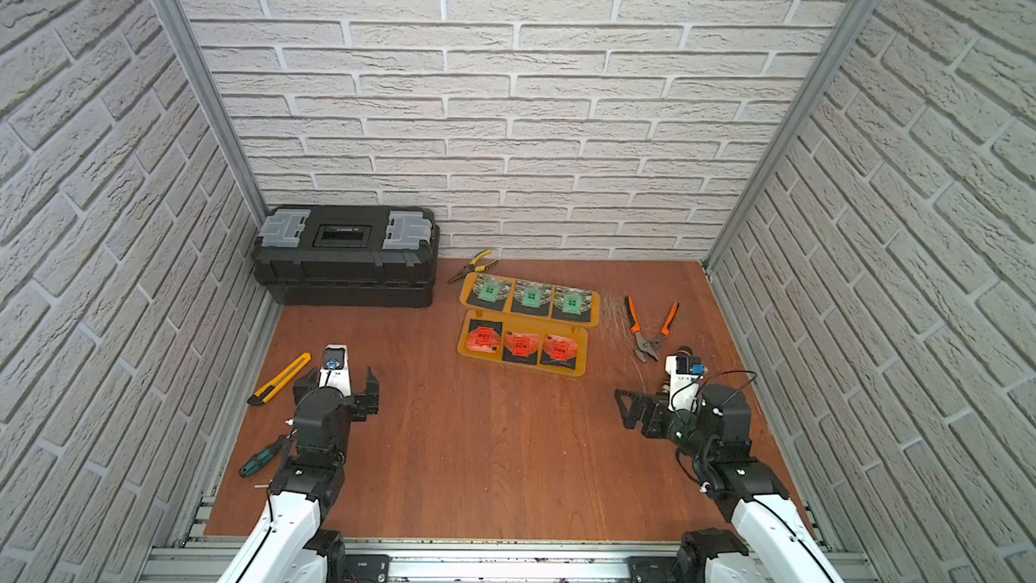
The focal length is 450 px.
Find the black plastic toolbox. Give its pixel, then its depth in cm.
(328, 256), 100.7 cm
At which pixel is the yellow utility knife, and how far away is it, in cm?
(285, 376), 98.8 cm
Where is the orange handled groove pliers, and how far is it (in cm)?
(644, 348), 104.4 cm
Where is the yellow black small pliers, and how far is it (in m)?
(477, 264), 1.223 m
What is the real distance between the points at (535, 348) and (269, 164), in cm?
75.1
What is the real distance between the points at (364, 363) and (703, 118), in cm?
91.1
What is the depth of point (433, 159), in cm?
103.8
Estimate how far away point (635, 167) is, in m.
1.06
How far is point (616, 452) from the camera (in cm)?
90.6
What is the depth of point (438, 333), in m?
1.08
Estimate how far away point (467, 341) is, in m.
1.05
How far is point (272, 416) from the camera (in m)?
0.94
